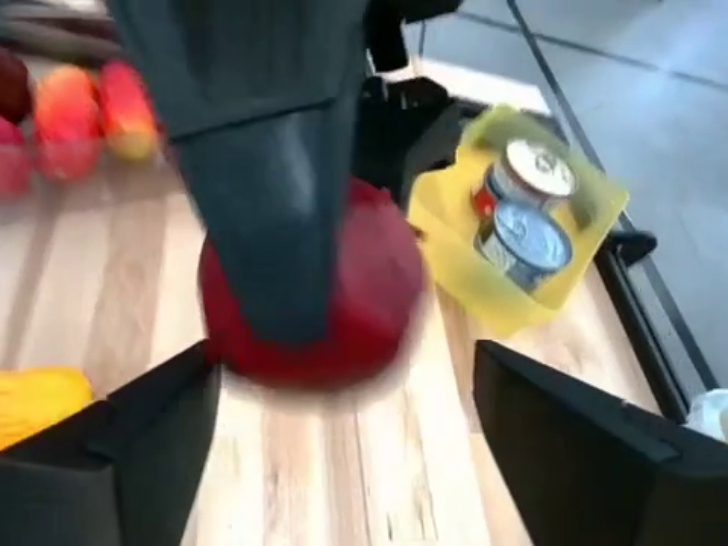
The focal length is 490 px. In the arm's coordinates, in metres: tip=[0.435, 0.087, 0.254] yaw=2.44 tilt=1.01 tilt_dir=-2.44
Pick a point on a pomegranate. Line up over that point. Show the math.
Pomegranate: pixel (379, 288)
Spot straight below the gripper: (349, 359)
Gap right in the image ~ -0.004 m
Gap up in the image ~ 0.000 m
Image right, in the arm's axes = (cos(yaw), sin(yaw)) = (cos(2.44), sin(2.44)) = (-0.764, 0.645)
Image up, in the arm's axes = (-sin(yaw), cos(yaw)) = (-0.645, -0.764)
Move = gap right * image right + gap up * image up = -0.004 * (-0.764, 0.645) + 0.000 * (-0.645, -0.764) = (0.003, -0.003) m
Target = tip + move = (0.435, 0.087) + (0.003, -0.003) = (0.438, 0.084) m
Length of the move = sqrt(0.003**2 + (-0.003)**2) = 0.004 m
Lined up to begin with (within 0.02 m)? 0.004 < 0.02, so yes
